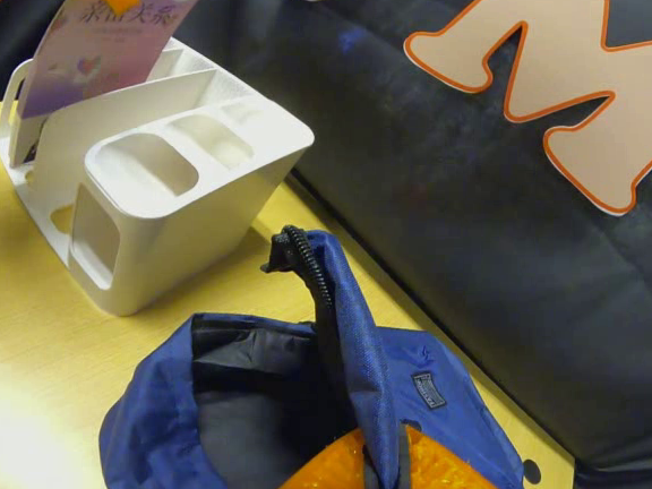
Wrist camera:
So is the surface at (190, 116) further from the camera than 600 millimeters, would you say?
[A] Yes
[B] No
[B]
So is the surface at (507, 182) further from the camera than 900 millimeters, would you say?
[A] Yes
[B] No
[B]
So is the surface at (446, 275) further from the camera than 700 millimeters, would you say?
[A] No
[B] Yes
[A]
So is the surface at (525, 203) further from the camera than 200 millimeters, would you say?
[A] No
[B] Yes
[B]
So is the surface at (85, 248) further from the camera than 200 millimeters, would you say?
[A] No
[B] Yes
[B]
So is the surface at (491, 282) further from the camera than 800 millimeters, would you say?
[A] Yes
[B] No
[B]
